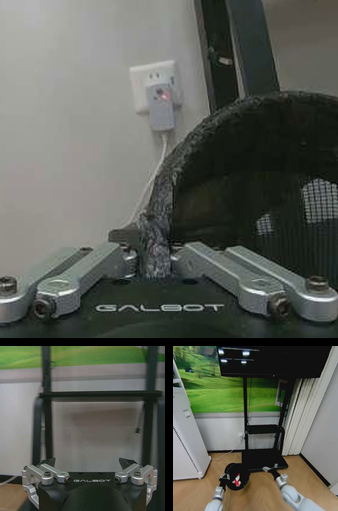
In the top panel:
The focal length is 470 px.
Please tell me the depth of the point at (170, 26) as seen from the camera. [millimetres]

Roughly 821 mm from the viewpoint.

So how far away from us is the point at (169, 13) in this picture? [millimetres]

Somewhere near 815 mm.

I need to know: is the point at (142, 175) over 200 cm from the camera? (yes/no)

No.

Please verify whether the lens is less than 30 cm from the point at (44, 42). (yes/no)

No.

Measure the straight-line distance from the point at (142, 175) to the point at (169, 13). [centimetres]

Estimated: 29.9 cm.

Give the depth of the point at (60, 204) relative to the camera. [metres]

About 0.862 m.

